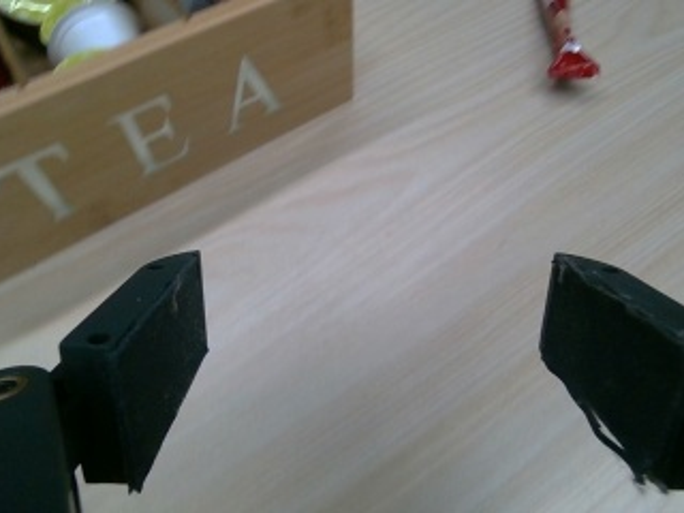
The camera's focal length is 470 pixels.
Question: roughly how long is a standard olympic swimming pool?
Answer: an olympic swimming pool is 50 metres long.

Question: Where along the depth axis is the spot at pixel (661, 283), counting from the camera? Round it.
Answer: 8 inches.

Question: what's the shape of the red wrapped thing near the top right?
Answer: long and thin, like a stick

Question: Given the spot at pixel (311, 90) and the wooden tea box @ (92, 161), return the one closer to the camera.
Answer: The wooden tea box @ (92, 161).

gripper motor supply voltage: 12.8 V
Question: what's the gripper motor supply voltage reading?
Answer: 12.8 V

Question: The spot @ (563, 50) or the spot at pixel (625, 193), which one's closer?
Answer: The spot at pixel (625, 193).

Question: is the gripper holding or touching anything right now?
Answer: no, the gripper is open with nothing between its fingers.

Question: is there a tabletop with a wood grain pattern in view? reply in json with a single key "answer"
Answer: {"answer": "yes"}

